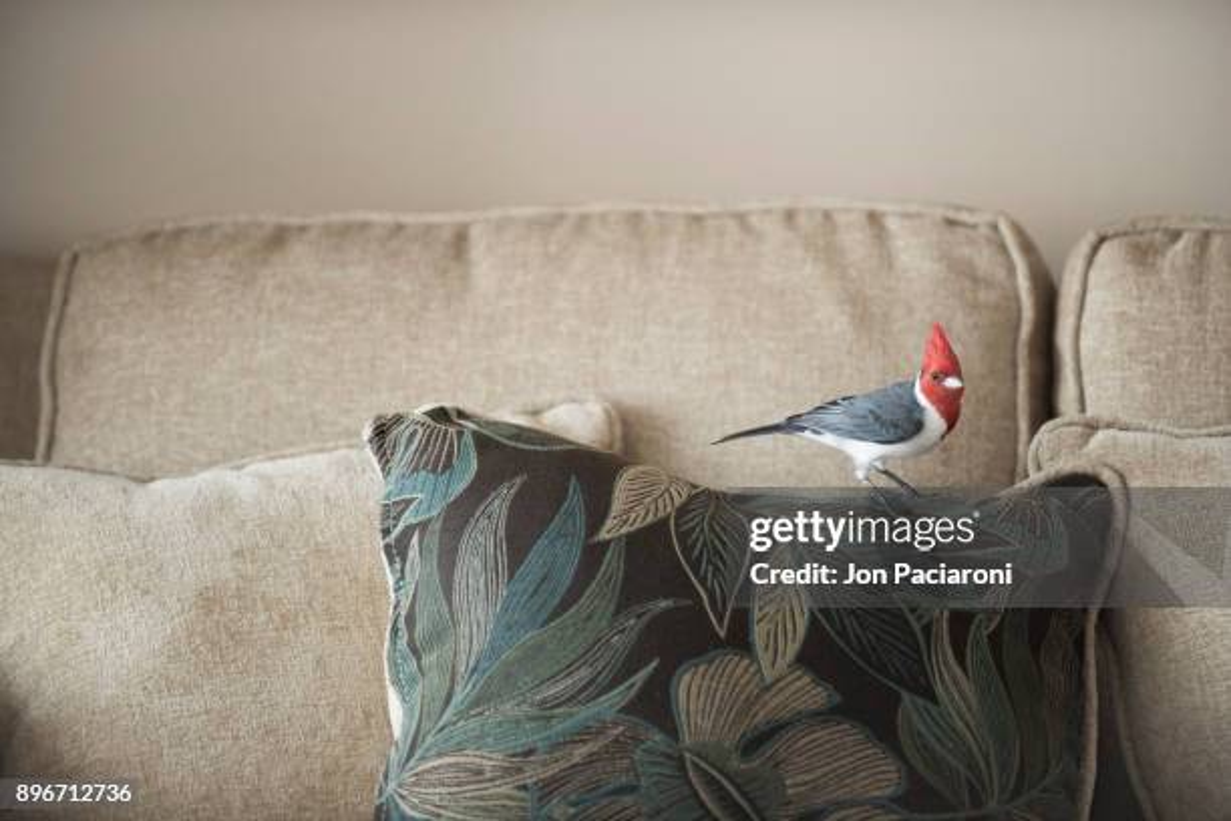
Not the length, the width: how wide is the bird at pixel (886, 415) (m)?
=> 0.063
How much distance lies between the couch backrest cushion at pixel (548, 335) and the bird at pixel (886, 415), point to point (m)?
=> 0.337
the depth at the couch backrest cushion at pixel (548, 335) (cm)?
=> 150.0
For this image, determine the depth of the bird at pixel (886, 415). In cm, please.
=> 123.8
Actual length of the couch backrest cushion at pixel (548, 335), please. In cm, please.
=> 70.4
